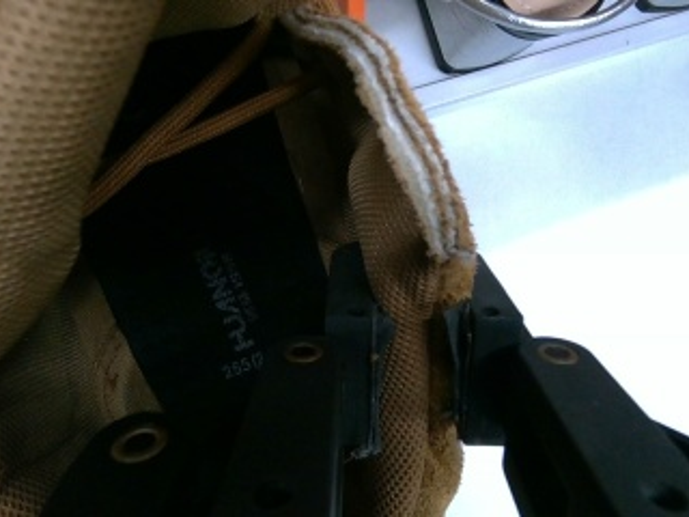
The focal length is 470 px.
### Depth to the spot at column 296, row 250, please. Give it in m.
0.153 m

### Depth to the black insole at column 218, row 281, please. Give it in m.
0.149 m

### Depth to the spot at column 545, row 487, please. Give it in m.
0.063 m

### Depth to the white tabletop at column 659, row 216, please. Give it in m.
0.248 m

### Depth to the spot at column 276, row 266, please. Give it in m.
0.153 m

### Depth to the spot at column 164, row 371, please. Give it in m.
0.145 m

